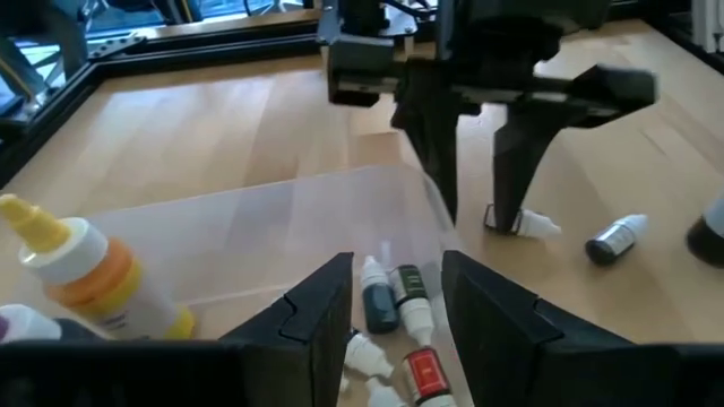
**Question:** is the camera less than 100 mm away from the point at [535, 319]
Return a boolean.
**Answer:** True

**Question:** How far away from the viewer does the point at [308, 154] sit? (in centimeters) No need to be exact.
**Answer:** 34 cm

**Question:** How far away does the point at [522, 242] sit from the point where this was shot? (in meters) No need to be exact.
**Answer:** 0.25 m

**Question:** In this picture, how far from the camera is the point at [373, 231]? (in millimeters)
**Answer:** 268 mm

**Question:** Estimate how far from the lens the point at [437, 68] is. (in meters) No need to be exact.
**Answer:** 0.20 m

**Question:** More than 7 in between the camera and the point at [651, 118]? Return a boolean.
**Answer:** True

